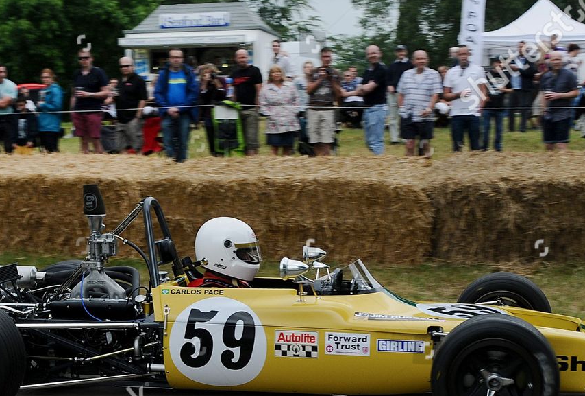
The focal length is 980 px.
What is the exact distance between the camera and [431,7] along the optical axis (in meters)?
36.4

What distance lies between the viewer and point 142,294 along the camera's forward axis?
281 inches

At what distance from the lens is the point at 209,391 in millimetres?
6162

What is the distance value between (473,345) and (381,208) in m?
5.12

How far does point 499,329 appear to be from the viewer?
502 cm

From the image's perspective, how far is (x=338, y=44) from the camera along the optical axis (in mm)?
31761

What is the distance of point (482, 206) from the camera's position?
9.89m

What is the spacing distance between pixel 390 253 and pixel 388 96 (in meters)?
4.95

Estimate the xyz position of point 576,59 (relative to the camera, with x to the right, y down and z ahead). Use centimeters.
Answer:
(526, -256, 1819)

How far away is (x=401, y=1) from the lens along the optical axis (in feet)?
124

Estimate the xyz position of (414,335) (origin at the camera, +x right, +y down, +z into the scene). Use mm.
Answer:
(693, 784, 5533)

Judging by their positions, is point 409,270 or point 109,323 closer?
point 109,323

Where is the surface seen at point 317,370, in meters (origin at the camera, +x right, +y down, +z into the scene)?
(0.15, 1.01, 5.66)

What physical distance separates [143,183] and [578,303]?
4729 millimetres

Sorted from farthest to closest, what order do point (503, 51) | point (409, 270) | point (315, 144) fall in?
1. point (503, 51)
2. point (315, 144)
3. point (409, 270)

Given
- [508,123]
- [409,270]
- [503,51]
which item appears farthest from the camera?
[503,51]

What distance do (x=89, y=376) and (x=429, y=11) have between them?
32.0m

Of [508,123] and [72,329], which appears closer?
[72,329]

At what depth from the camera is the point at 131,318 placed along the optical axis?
20.4 feet

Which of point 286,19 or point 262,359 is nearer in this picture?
point 262,359

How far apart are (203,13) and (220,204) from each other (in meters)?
18.4

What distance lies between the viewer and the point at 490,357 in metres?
5.11

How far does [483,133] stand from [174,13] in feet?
56.5
